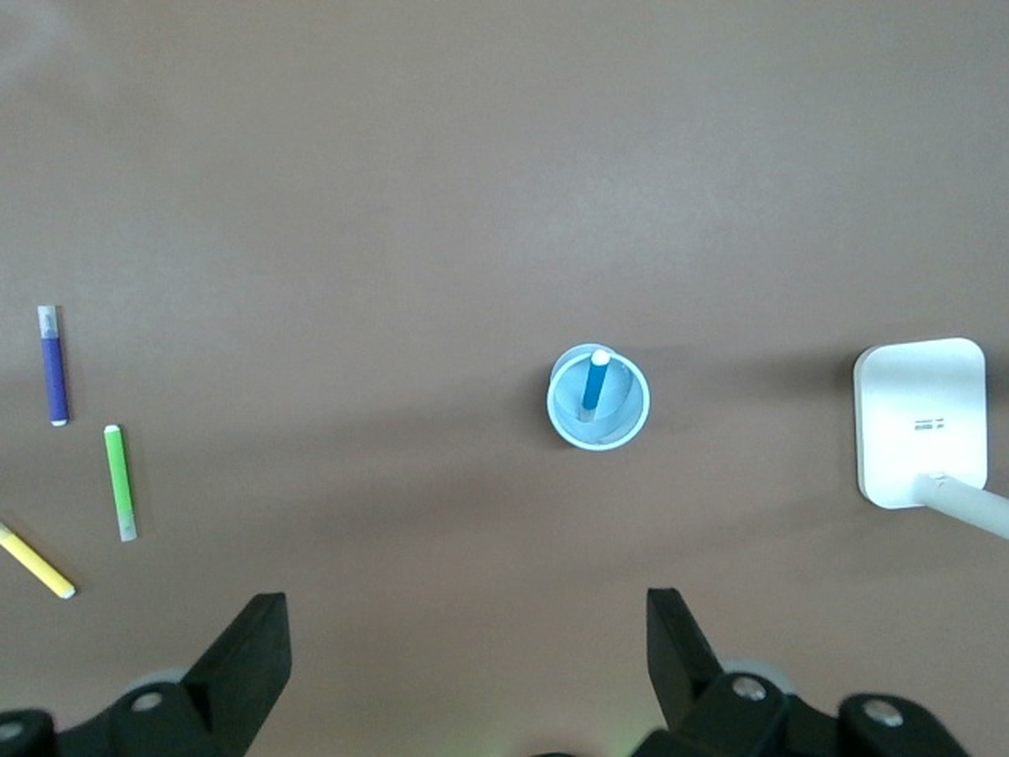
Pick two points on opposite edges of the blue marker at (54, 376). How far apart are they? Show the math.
Real span ~ 13.2 cm
Edge pixels: (46, 305), (60, 425)
Span in pixels = sqrt((60 - 46)**2 + (425 - 305)**2) = 121 px
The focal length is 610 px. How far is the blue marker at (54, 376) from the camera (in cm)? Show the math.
Depth = focal length * real span / span in pixels = 610 * 13.2 / 121 = 66.5 cm
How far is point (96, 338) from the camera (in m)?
0.667
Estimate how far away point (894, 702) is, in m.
0.097
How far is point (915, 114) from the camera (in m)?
0.572
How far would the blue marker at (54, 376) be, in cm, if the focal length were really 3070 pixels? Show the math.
Depth = focal length * real span / span in pixels = 3070 * 13.2 / 121 = 334.9 cm
